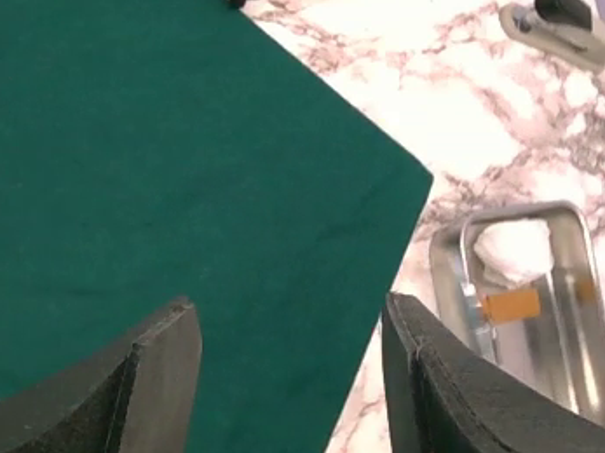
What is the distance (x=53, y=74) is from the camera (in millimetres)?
408

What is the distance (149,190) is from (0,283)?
0.102m

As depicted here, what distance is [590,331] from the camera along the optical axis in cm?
60.8

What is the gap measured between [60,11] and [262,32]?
14.3cm

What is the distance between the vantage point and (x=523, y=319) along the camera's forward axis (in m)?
0.596

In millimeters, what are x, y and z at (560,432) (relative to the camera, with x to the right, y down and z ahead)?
(28, 22, 73)

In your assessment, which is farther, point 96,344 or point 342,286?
point 342,286

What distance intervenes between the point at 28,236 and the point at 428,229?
305 millimetres

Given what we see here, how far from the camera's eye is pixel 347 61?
0.538 meters

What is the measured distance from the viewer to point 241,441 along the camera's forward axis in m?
0.433

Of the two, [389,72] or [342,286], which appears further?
[389,72]

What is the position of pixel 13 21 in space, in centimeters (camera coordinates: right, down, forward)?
(-16.8, -11.9, 40.0)

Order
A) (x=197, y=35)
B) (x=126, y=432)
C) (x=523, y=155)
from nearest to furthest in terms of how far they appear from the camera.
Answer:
(x=126, y=432), (x=197, y=35), (x=523, y=155)

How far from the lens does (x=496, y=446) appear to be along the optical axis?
0.219 feet

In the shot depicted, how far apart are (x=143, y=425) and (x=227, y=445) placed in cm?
34.6

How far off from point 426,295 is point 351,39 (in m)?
0.213

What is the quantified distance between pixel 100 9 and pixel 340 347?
0.276 meters

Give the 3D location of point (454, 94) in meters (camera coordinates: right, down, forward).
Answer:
(0.134, -0.116, 0.597)

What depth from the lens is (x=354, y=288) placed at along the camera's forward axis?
0.501 metres

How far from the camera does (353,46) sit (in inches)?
21.43

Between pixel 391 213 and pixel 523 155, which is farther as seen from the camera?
pixel 523 155

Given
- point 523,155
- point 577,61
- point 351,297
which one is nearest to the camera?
point 351,297

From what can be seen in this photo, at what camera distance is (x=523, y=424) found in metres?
0.078
